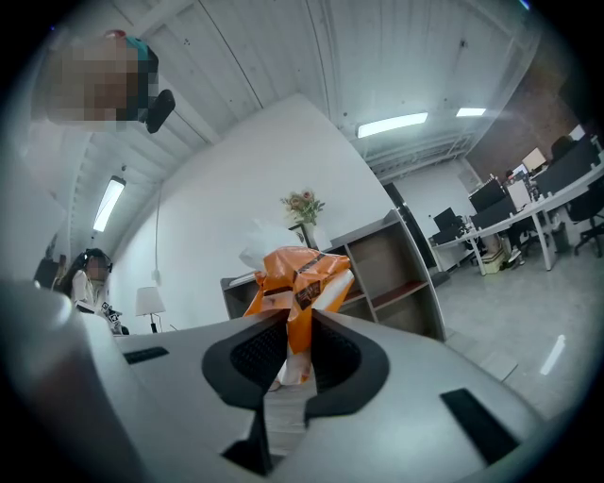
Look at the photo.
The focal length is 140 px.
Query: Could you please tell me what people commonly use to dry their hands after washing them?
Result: A towel
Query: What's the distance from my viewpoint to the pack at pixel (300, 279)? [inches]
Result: From the viewpoint of this photo, the pack at pixel (300, 279) is 3.9 in away.
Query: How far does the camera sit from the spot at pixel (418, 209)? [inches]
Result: Along the camera's viewing axis, the spot at pixel (418, 209) is 115.4 in out.
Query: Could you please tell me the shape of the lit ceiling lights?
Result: Long and rectangular
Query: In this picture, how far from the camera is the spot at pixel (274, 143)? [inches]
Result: The spot at pixel (274, 143) lies at roughly 37.3 in from the camera.
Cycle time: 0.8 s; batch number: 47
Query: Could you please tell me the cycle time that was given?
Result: The cycle time given is 0.8 s.
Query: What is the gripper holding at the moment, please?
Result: A crinkled orange package
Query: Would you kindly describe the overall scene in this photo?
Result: This is a wide, fisheye view of an office-like room with white walls and a ribbed white ceiling. A gripper is in the foreground, with a low shelf unit and a flower arrangement behind it. Desks with monitors stand on the right, and people are partly visible on the left.
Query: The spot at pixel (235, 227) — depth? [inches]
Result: The spot at pixel (235, 227) has a depth from the camera of 33.5 in.
